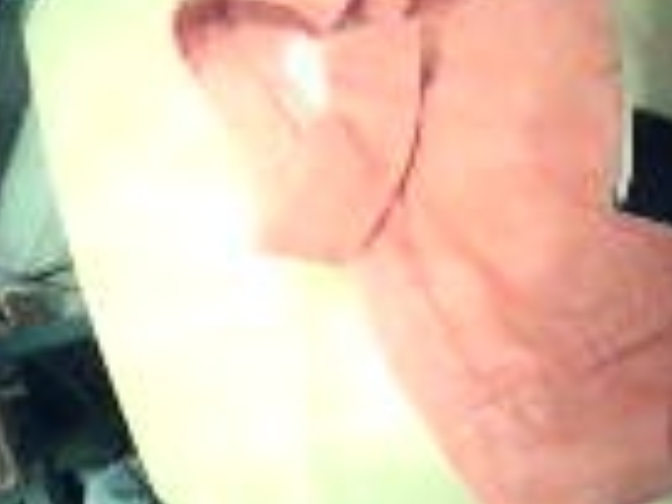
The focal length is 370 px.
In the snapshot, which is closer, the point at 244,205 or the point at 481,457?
the point at 481,457

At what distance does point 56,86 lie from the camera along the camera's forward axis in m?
0.334

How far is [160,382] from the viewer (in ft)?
0.897

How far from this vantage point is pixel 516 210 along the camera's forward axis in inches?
5.46

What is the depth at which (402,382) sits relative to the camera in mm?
160

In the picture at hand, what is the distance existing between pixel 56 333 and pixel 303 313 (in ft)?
3.458

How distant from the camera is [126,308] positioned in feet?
0.950

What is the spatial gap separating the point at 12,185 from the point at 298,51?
3323 mm

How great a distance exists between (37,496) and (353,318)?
240.6 cm

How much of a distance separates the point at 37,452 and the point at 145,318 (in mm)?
1845

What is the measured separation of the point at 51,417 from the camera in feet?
4.533

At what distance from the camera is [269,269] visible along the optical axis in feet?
0.693

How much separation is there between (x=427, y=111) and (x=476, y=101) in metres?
0.022

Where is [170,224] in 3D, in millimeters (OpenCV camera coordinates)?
(-116, -24, 251)

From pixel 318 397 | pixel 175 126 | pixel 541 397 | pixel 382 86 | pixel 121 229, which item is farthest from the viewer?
pixel 121 229

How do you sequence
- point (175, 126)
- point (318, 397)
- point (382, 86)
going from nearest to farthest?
point (382, 86), point (318, 397), point (175, 126)

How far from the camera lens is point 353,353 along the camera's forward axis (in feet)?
0.621

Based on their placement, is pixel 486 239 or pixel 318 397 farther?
pixel 318 397

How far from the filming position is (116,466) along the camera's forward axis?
0.845 m

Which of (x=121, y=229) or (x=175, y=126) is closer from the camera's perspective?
(x=175, y=126)

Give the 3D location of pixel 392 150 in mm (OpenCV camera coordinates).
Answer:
(25, -43, 163)

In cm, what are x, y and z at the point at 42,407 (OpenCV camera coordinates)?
(-148.1, 73.4, 136.8)

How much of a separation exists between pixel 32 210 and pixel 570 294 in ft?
9.675
